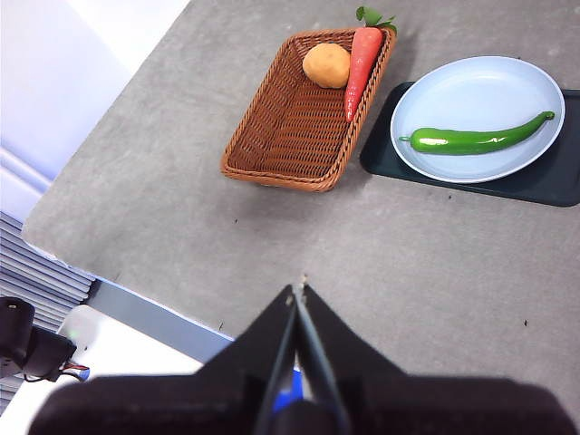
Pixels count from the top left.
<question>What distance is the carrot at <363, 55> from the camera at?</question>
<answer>about 0.569 meters</answer>
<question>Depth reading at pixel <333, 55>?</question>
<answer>about 0.592 meters</answer>
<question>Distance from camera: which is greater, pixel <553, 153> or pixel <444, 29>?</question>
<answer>pixel <444, 29></answer>
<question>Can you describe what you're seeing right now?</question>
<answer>I see a gray tabletop with a woven basket holding a potato and a carrot, next to a green pepper on a light plate set on a dark tray, with my gripper at the bottom of the view.</answer>
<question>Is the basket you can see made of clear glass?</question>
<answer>No, it's brown and woven.</answer>
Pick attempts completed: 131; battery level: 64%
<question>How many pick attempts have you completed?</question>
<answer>I have completed 131 pick attempts.</answer>
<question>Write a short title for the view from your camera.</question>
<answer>Vegetables on a Gray Tabletop</answer>
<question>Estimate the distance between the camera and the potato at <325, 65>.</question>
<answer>about 0.596 meters</answer>
